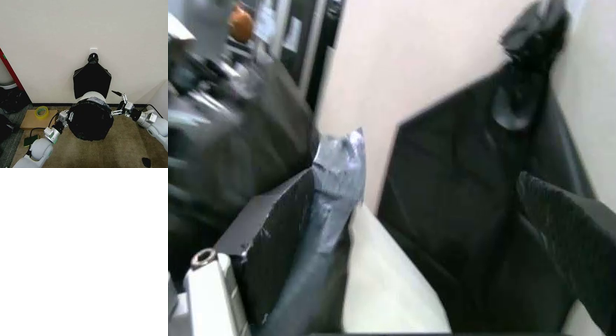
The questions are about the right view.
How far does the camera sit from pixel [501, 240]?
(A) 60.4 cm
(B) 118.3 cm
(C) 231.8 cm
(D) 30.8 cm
(D) 30.8 cm
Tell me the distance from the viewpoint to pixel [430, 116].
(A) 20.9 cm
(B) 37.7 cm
(B) 37.7 cm
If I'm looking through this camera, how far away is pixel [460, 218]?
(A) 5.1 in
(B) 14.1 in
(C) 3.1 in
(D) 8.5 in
(B) 14.1 in
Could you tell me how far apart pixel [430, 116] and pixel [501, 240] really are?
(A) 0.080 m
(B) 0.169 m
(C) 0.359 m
(B) 0.169 m
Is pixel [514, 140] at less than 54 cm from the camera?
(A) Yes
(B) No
(A) Yes
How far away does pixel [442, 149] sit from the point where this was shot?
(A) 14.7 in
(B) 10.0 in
(A) 14.7 in
